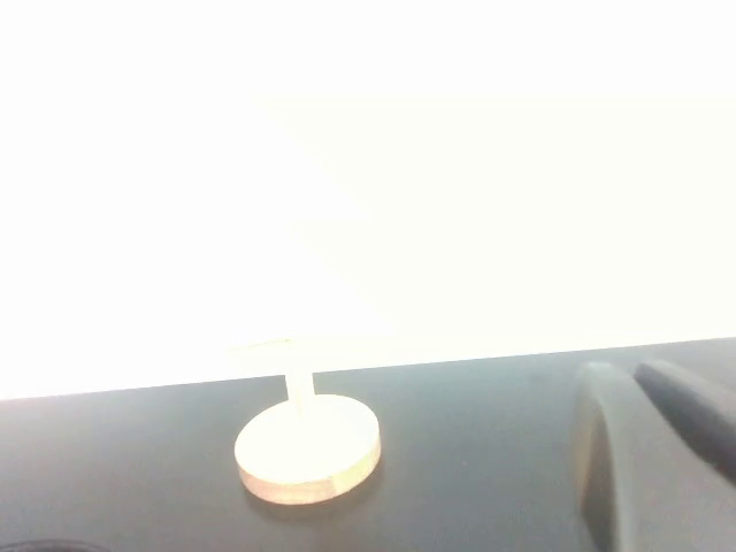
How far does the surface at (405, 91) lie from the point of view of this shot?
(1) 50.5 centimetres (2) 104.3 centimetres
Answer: (1)
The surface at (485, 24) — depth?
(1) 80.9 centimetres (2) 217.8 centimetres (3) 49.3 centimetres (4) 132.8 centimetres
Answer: (3)
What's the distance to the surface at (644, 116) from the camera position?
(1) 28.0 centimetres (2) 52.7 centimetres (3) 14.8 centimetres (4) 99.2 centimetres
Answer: (2)
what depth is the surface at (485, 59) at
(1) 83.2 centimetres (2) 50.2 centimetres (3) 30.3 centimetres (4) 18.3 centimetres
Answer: (2)
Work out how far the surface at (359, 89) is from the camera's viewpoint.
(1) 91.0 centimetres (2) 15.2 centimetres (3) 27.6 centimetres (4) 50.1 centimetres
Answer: (4)
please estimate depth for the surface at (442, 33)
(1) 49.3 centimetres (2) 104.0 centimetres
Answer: (1)
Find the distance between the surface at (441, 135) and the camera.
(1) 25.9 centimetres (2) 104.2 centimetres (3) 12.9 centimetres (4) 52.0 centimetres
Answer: (4)
